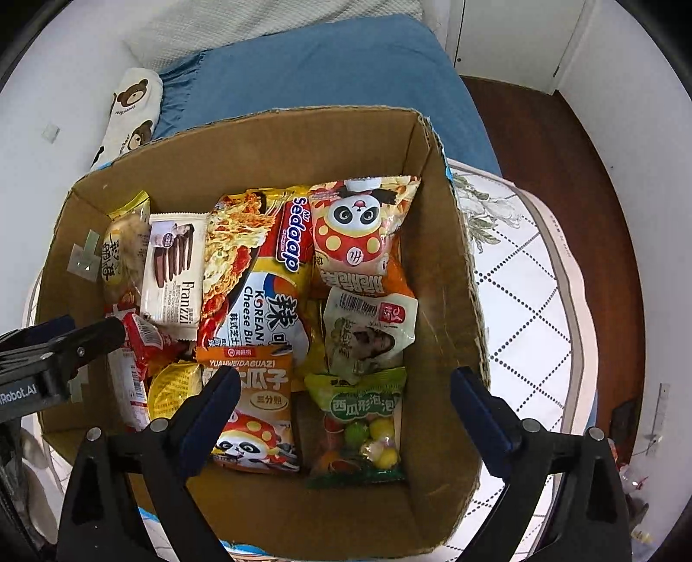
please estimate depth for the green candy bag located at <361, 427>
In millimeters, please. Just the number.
174
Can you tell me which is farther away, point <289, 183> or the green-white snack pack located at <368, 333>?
point <289, 183>
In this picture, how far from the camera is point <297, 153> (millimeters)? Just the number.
189
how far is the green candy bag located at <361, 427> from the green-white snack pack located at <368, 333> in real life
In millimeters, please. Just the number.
70
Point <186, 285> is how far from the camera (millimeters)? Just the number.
216
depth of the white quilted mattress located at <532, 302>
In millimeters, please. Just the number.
216
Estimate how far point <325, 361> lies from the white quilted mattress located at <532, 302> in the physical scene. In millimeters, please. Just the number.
205
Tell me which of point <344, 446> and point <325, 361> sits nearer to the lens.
point <344, 446>
